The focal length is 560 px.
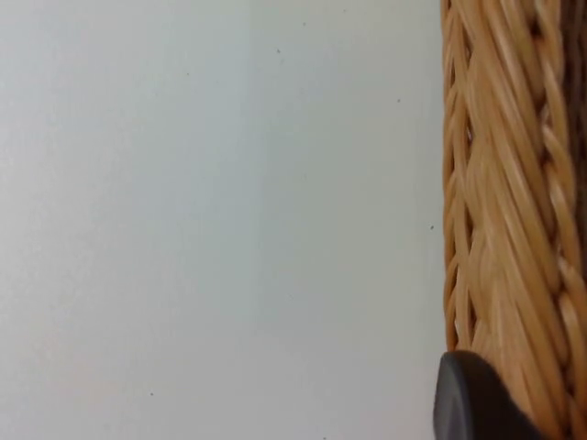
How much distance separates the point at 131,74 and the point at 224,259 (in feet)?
0.22

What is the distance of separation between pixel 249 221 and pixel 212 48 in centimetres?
6.1

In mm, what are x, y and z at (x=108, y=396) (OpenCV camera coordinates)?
(-57, 50, 170)

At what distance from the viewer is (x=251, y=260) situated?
0.18 meters

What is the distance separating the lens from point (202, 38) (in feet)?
0.63

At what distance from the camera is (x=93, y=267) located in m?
0.17

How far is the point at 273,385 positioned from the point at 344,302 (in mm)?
35

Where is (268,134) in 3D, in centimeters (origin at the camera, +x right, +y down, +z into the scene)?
(-1.0, -3.2, 19.0)

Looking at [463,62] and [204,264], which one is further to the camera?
[204,264]

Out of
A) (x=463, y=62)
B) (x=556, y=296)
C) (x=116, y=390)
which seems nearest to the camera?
(x=556, y=296)

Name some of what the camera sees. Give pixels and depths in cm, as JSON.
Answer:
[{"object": "basket wall", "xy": [504, 211], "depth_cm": 11.0}]

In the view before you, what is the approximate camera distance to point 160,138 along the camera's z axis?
0.18 metres

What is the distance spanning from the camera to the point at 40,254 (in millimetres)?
174

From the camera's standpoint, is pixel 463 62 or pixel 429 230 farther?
pixel 429 230

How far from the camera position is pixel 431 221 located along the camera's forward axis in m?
0.19

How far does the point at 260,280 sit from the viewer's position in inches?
7.16

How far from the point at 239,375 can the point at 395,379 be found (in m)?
0.05

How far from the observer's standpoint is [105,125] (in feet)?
0.60
